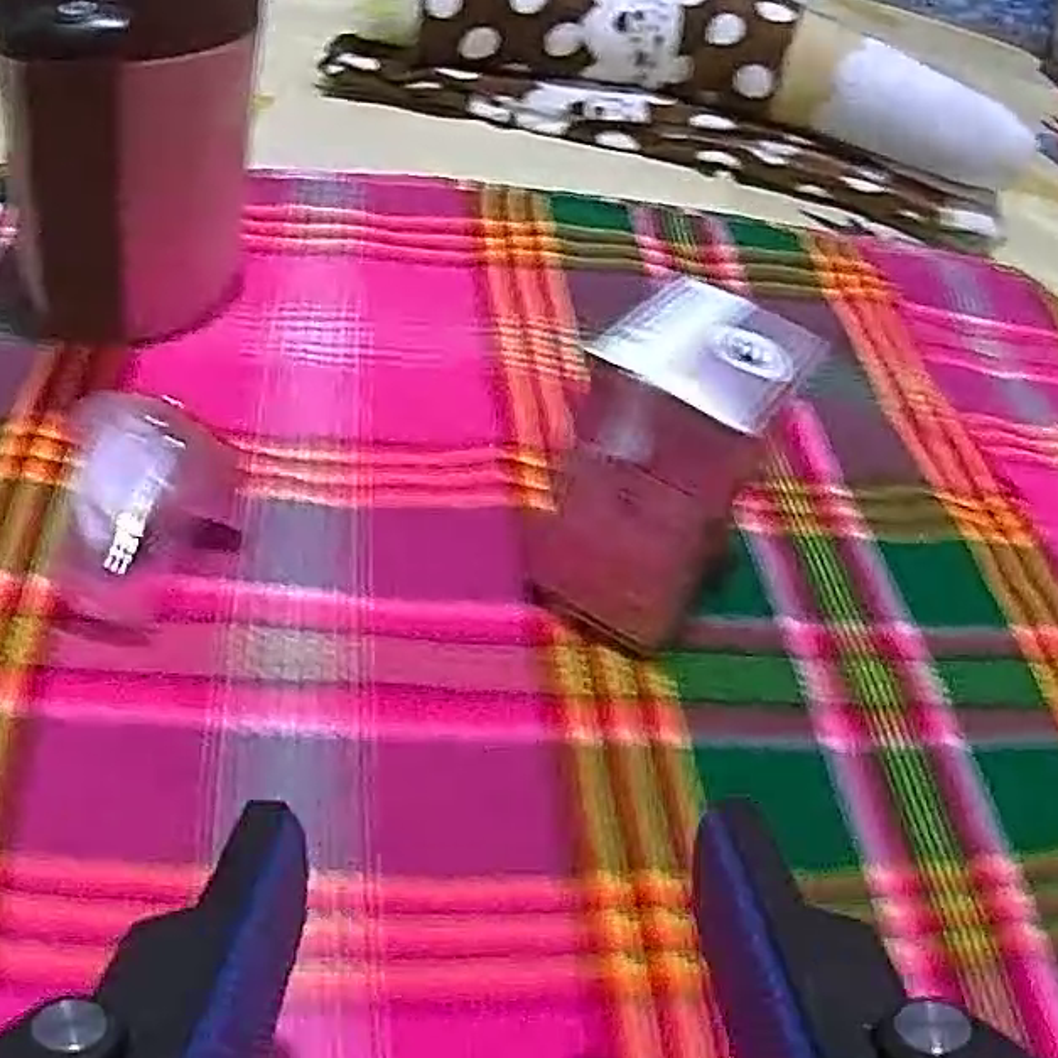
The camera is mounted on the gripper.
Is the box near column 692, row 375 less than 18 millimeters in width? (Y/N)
N

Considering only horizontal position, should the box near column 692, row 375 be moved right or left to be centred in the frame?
left

